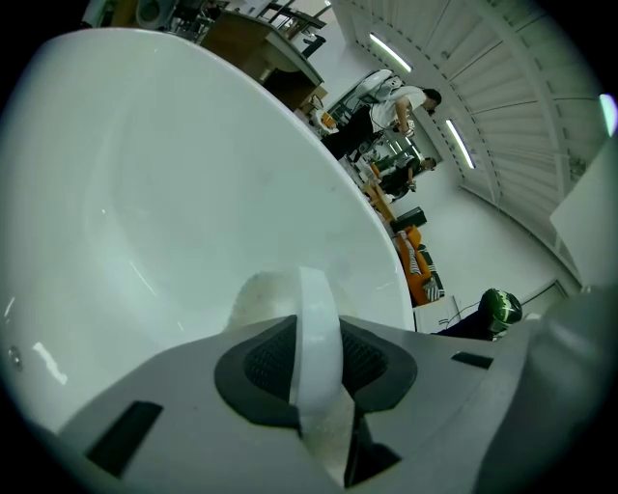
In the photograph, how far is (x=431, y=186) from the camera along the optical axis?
3.481m

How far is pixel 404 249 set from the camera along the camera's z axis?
2623 mm

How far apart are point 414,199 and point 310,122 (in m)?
3.767

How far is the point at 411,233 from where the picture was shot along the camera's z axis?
2822 mm

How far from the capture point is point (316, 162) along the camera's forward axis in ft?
0.503

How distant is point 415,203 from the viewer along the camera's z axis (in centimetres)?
366.2

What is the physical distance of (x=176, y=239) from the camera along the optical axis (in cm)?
20.7

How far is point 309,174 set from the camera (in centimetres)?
16.0

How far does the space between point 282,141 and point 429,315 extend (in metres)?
2.522

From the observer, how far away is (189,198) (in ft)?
0.606

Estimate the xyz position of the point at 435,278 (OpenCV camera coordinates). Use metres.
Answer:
(2.188, 0.563, 2.047)

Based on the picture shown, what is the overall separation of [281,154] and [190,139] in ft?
0.469

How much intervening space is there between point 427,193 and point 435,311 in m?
3.602

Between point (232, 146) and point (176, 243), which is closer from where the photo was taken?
point (232, 146)

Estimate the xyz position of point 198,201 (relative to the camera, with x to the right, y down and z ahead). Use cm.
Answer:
(-16.9, -6.9, 18.7)
